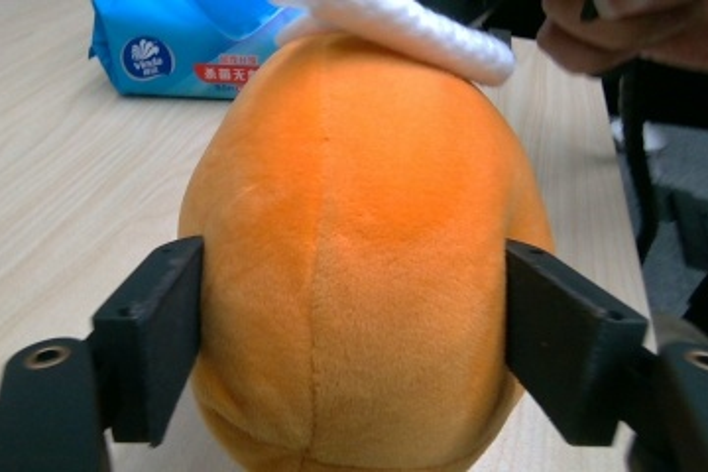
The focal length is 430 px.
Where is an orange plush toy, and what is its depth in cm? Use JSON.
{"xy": [362, 195], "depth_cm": 7.3}
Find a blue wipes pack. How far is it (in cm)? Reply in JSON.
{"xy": [177, 48], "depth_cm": 27.9}
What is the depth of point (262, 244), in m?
0.073
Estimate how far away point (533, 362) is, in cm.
7.6
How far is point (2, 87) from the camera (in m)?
0.319
